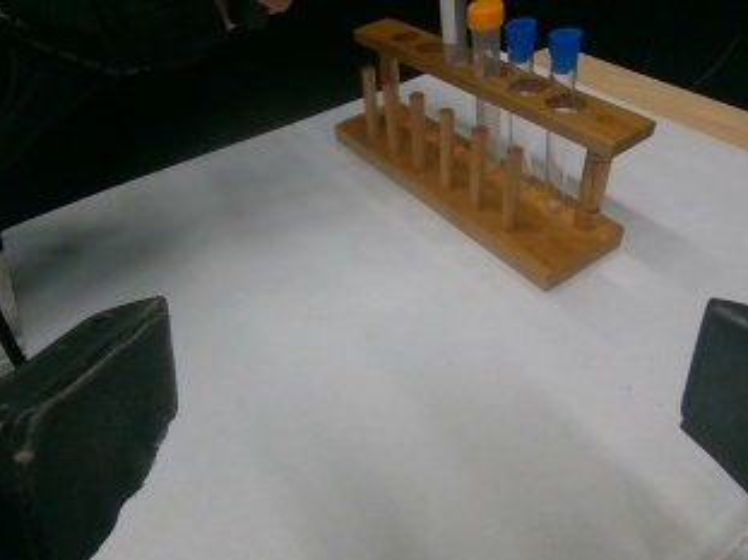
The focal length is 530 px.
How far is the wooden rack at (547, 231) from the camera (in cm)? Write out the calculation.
Real span ≈ 9.5 cm
Edge pixels: (455, 221), (511, 75)
Apparent span = √((511 - 455)² + (221 - 75)²) = 156 px
Distance from the camera = focal length × real span / apparent span = 530 × 9.5 / 156 = 32.3 cm
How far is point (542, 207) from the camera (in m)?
0.341
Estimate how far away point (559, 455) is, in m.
0.237
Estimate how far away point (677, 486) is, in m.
0.223
